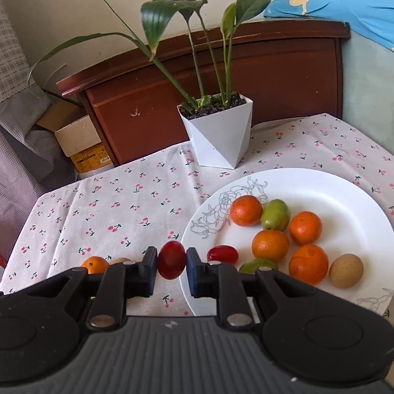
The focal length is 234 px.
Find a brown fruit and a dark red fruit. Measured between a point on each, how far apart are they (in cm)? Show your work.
Brown fruit: at (345, 271), depth ~ 12.5 cm
Dark red fruit: at (171, 259), depth ~ 13.1 cm
Gap in the image plane ~ 12.5 cm
Depth gap = 13.1 - 12.5 = 0.6 cm
Straight-line distance = sqrt(gap in the image plane**2 + depth gap**2) = sqrt(12.5**2 + 0.6**2) = 12.5 cm
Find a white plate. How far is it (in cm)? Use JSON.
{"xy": [361, 203], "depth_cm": 17.1}
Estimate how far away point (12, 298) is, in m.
0.057
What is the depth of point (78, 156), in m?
0.529
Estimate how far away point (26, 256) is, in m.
0.280
